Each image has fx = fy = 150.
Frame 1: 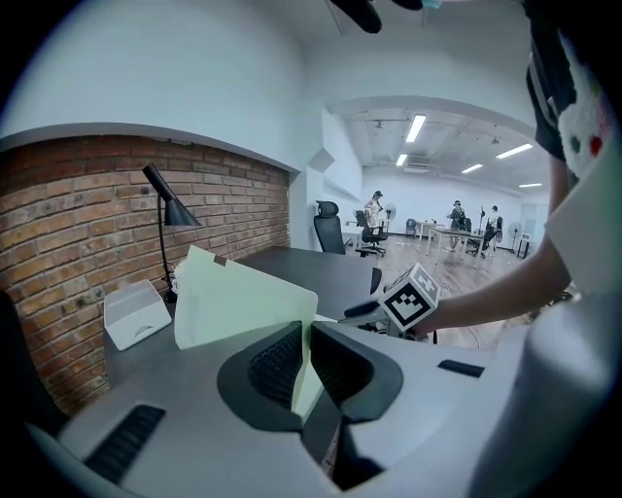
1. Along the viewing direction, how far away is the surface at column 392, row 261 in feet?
9.8 ft
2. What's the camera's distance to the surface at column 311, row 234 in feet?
4.9 ft
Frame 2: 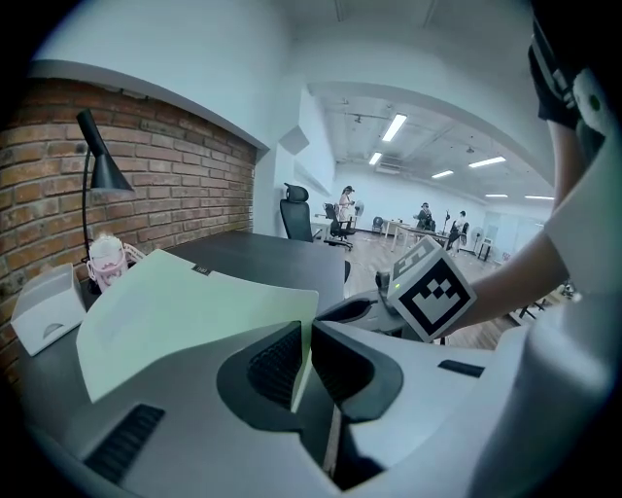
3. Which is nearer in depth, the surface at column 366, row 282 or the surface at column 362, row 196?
the surface at column 366, row 282
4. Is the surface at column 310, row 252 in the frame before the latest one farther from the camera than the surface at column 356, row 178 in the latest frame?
no
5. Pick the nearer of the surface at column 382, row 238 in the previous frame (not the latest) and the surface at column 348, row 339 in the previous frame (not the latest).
the surface at column 348, row 339 in the previous frame (not the latest)
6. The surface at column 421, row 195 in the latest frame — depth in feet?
14.3 ft
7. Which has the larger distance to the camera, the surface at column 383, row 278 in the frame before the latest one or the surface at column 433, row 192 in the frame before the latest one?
the surface at column 433, row 192 in the frame before the latest one
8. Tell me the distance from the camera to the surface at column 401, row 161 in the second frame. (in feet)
13.9 ft
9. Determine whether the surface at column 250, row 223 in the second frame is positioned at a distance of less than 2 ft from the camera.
no
